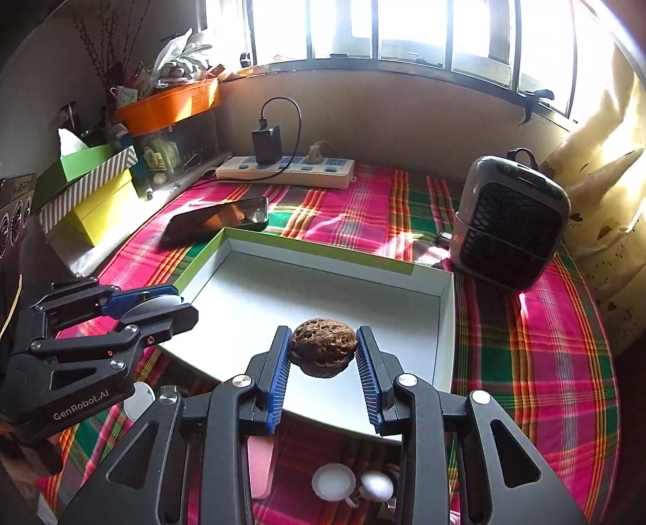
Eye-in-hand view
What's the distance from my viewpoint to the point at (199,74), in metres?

approximately 0.36 metres

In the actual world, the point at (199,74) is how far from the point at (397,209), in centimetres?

approximately 50 centimetres

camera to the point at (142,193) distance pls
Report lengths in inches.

approximately 17 inches

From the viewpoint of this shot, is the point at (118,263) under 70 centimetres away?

yes

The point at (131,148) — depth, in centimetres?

approximately 31 centimetres

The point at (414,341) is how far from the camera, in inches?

approximately 8 inches

